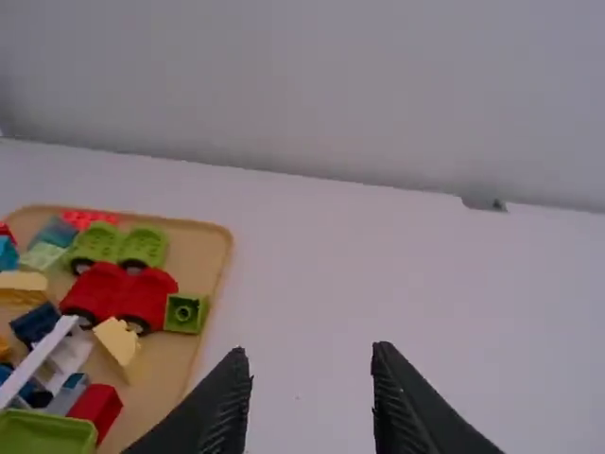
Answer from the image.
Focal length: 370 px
Question: How long is the pale yellow sloped block in reality? Write numbers in words.
Answer: five centimetres

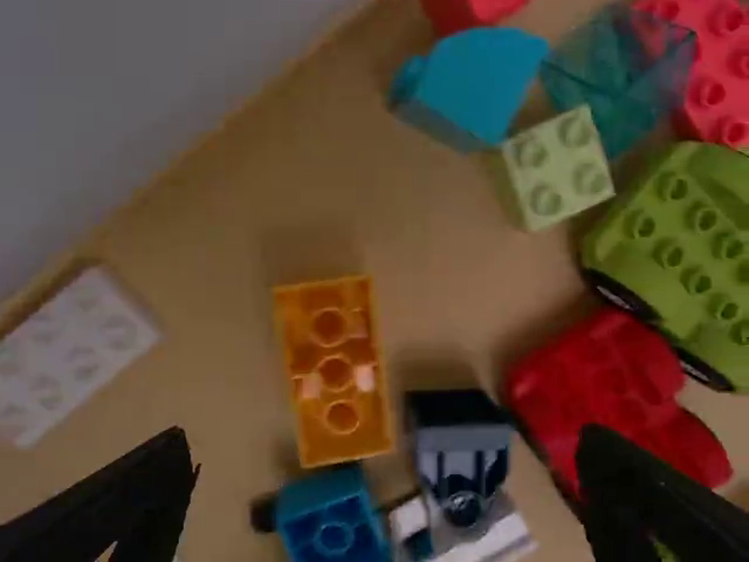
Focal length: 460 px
Question: How long is the orange block seen at (336, 369) in reality? Write numbers in words.
Answer: six centimetres

